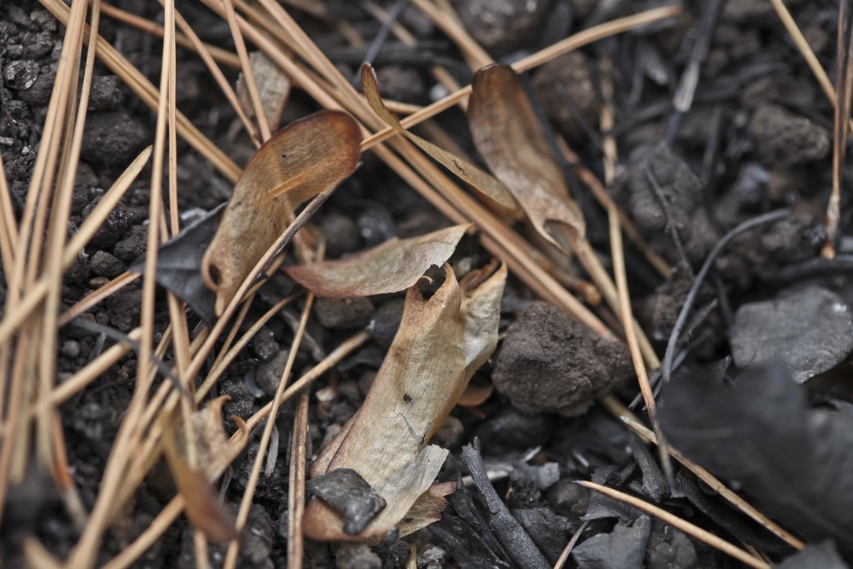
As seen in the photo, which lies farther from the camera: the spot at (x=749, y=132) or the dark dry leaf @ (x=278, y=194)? the spot at (x=749, y=132)
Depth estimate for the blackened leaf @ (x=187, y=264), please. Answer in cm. 10.5 centimetres
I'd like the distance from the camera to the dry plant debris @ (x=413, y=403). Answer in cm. 10.9 centimetres
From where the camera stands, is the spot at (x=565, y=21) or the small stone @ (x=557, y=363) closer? the small stone @ (x=557, y=363)
